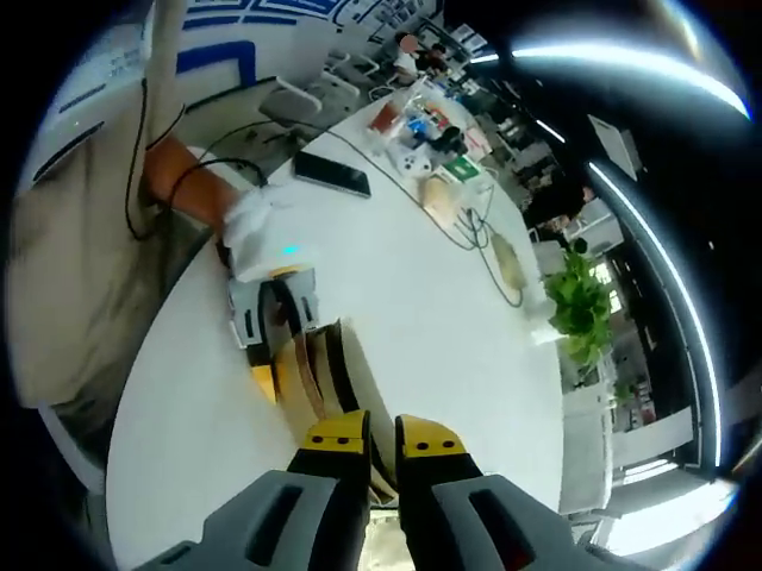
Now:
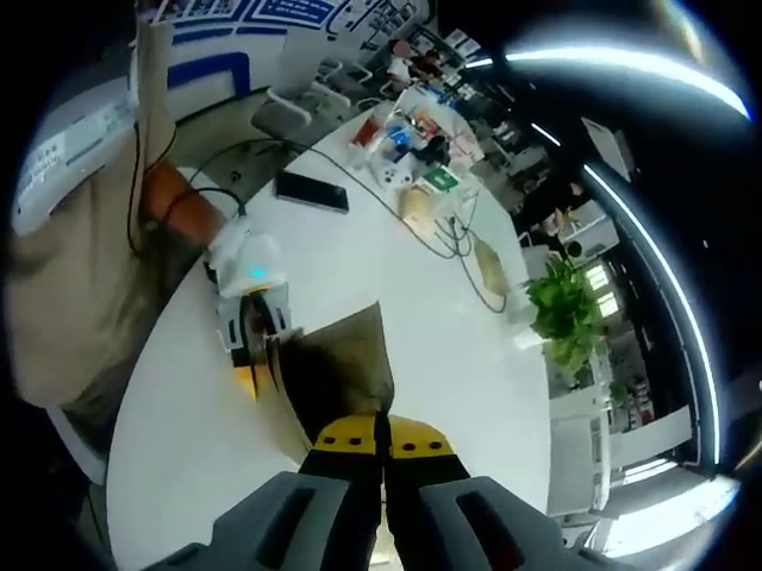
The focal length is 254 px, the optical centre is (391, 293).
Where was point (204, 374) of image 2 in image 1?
[213, 373]
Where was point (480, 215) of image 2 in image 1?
[495, 208]
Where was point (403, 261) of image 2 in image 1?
[425, 250]
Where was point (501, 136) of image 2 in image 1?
[506, 132]
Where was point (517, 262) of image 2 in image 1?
[530, 256]
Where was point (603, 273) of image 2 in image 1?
[606, 271]
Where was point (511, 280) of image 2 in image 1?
[527, 274]
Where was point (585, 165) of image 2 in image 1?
[590, 163]
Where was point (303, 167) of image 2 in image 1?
[321, 148]
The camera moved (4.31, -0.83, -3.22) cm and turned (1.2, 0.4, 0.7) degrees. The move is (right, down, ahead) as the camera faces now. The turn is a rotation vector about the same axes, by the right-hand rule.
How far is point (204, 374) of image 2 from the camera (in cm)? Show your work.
In image 1: (213, 373)
Lens distortion: too large to triangulate
Depth: about 23.3 cm
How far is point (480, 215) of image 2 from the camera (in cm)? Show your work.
In image 1: (495, 208)
Lens distortion: too large to triangulate
Depth: about 113.2 cm
